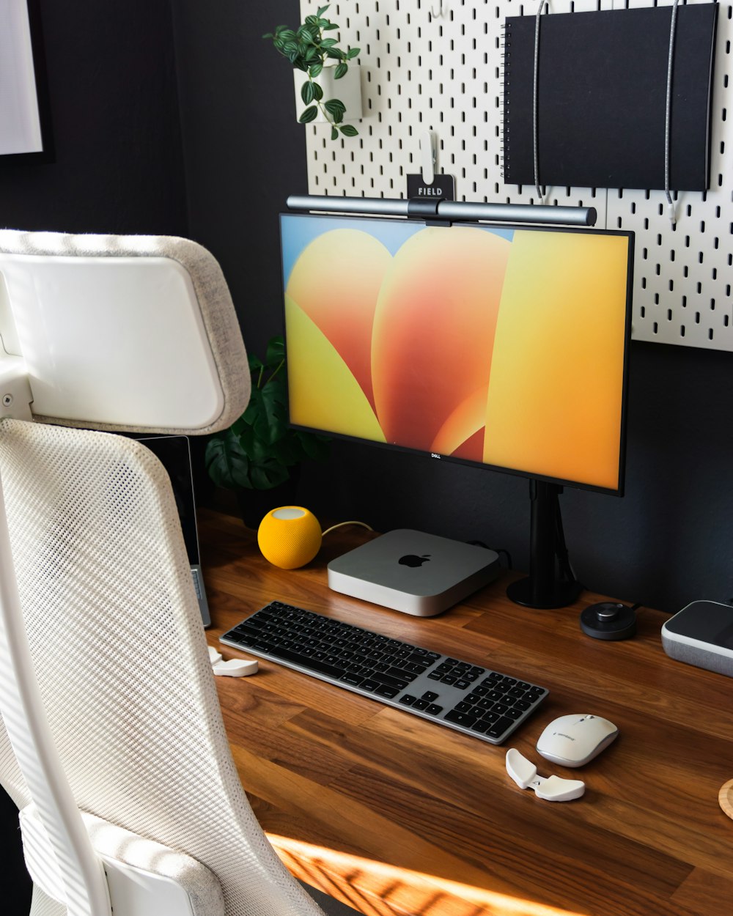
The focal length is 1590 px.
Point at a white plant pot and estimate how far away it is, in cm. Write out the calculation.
Pixel: (333, 91)
Endpoints: (295, 89), (360, 94)
Size in pixels = √((360 − 295)² + (94 − 89)²) = 65 px
True size ≈ 10.1 cm
Depth = focal length × true size / size in pixels = 1590 × 10.1 / 65 = 247.1 cm
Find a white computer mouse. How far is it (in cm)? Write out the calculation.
Pixel: (575, 739)
Endpoints: (537, 748), (618, 729)
Size in pixels = √((618 − 537)² + (748 − 729)²) = 83 px
True size ≈ 10.0 cm
Depth = focal length × true size / size in pixels = 1590 × 10.0 / 83 = 191.6 cm
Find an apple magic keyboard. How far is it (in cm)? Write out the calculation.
Pixel: (391, 670)
Endpoints: (239, 623), (531, 714)
Size in pixels = √((531 − 239)² + (714 − 623)²) = 306 px
True size ≈ 40.2 cm
Depth = focal length × true size / size in pixels = 1590 × 40.2 / 306 = 208.9 cm
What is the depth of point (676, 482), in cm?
229.0
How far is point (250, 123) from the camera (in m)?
2.76
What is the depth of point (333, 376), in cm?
239.8
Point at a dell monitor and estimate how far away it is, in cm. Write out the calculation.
Pixel: (468, 354)
Endpoints: (283, 244), (624, 447)
Size in pixels = √((624 − 283)² + (447 − 244)²) = 397 px
True size ≈ 55.6 cm
Depth = focal length × true size / size in pixels = 1590 × 55.6 / 397 = 222.7 cm
